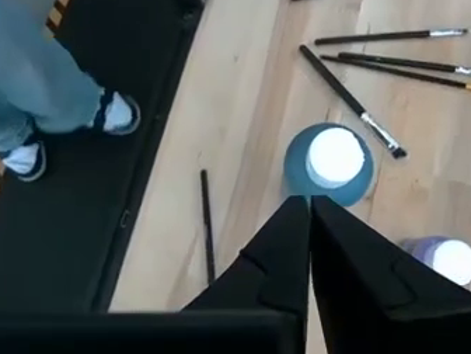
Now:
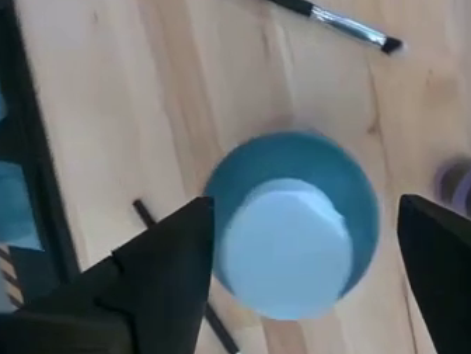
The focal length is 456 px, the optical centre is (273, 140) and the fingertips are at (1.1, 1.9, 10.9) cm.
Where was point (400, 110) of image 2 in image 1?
[389, 194]
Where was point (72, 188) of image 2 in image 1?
[168, 143]
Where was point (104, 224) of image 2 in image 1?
[176, 173]
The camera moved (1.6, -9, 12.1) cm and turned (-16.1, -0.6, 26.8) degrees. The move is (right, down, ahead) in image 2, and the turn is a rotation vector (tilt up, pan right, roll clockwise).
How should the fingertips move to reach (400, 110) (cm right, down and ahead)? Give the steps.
Match in image 1: (389, 194)
Lens distortion: small
Without the rotation = (389, 194) rotated by (16.1, 0.6, -26.8) degrees = (379, 8)
Disparity in y = 8 - 110 = -102 px
Pixels from centre = 8 - 140 = -132 px
Depth = (focal length * move down - pixels from centre * move ahead) / disparity = (456 * (-9) - (-132) * 12.1) / (-102) = (-4104 - (-1597.2)) / (-102) = -2506.8 / (-102) = 24.6 cm
Right of the camera = (x - centre x) * depth / focal length = (400 - 273) * 24.6 / 456 = 6.9 cm
Down from the camera = (y - centre y) * depth / focal length = (110 - 140) * 24.6 / 456 = -1.6 cm
Offset = (right, down, depth) - fingertips = (6.9, -1.6, 24.6) - (1.1, 1.9, 10.9) = (5.8, -3.5, 13.7) cm
Between the fingers? no
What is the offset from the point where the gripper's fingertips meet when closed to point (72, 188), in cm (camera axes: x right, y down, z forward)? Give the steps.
Match in image 1: (168, 143)
Lens distortion: small
Without the rotation = (168, 143) rotated by (16.1, 0.6, -26.8) degrees = (153, 65)
Disparity in y = 65 - 188 = -123 px
Pixels from centre = 65 - 140 = -75 px
Depth = (focal length * move down - pixels from centre * move ahead) / disparity = (456 * (-9) - (-75) * 12.1) / (-123) = (-4104 - (-907.5)) / (-123) = -3196.5 / (-123) = 26.0 cm
Right of the camera = (x - centre x) * depth / focal length = (72 - 273) * 26.0 / 456 = -11.5 cm
Down from the camera = (y - centre y) * depth / focal length = (188 - 140) * 26.0 / 456 = 2.7 cm
Offset = (right, down, depth) - fingertips = (-11.5, 2.7, 26.0) - (1.1, 1.9, 10.9) = (-12.6, 0.8, 15.1) cm
Between the fingers? no
